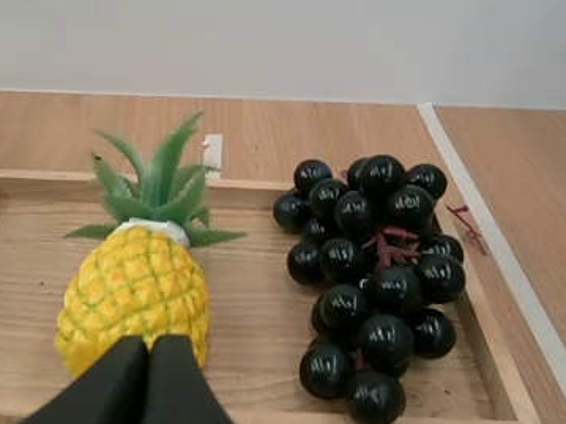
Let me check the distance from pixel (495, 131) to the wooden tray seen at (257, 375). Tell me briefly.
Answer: Around 29.5 cm.
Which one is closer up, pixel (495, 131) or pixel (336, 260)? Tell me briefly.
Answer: Pixel (336, 260).
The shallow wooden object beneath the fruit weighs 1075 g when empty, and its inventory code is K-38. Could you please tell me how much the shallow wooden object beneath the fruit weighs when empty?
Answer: 1075 g
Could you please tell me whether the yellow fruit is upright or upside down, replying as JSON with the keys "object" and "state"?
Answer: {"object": "yellow fruit", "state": "upright"}
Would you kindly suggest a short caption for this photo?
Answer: Pineapple and dark grapes in a wooden tray
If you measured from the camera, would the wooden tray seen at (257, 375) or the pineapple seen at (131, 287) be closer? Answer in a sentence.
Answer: That's the pineapple.
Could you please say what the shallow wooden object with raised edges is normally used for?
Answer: It is normally used for holding or carrying things.
